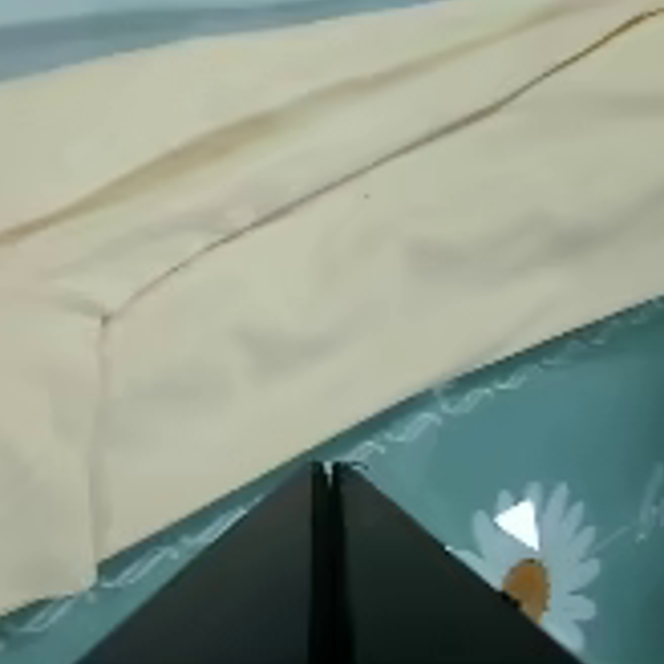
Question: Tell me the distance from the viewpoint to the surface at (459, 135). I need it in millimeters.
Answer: ~438 millimeters.

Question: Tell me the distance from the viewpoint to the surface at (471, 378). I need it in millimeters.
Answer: ~459 millimeters.

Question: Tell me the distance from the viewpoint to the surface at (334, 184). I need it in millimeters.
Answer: ~402 millimeters.

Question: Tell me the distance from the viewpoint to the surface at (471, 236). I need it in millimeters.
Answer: ~447 millimeters.

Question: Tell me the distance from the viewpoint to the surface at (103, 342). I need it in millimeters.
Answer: ~347 millimeters.

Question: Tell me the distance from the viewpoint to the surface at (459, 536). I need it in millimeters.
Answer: ~461 millimeters.

